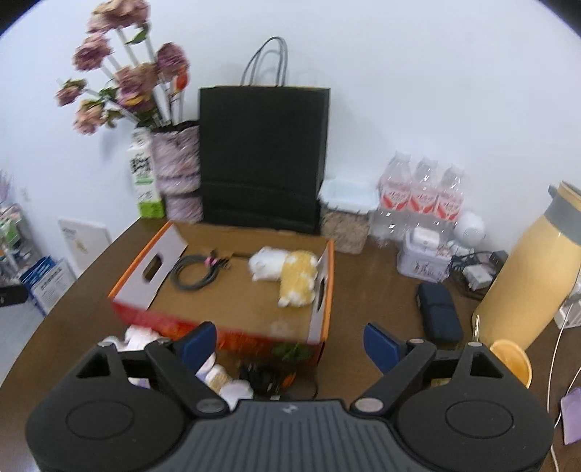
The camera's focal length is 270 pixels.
**Point to a lidded container, then give the depth in cm.**
x=347, y=214, 50.5 cm

**how far away is the spot at x=156, y=216 from the spot at x=117, y=66
In cm, please.**
~46.0 cm.

